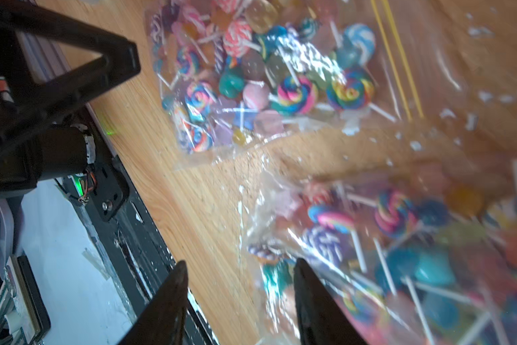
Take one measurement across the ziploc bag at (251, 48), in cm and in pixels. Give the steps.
True size ≈ 22.6 cm
Edges: (153, 69), (430, 11)
Apparent size = √((430 − 153)² + (69 − 11)²) = 283 px
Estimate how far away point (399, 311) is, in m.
0.127
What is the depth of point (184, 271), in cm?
8.9
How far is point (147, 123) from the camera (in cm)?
26.2
